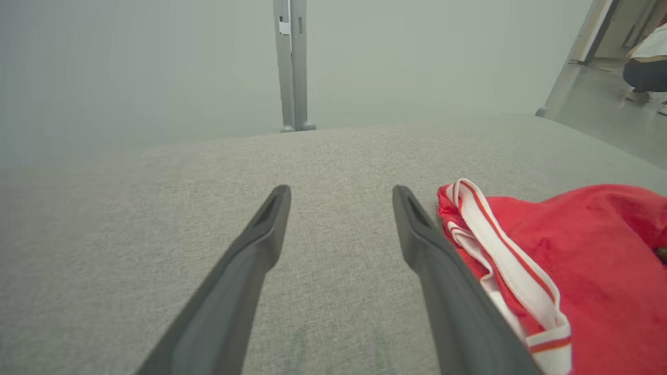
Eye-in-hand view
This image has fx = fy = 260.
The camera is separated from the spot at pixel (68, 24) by 17.6 inches.
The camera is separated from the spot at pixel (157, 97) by 22.3 inches.
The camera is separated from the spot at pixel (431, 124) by 17.8 inches.
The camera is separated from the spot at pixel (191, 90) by 22.9 inches.
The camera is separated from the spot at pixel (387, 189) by 10.5 inches.
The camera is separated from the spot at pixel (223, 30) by 21.3 inches.
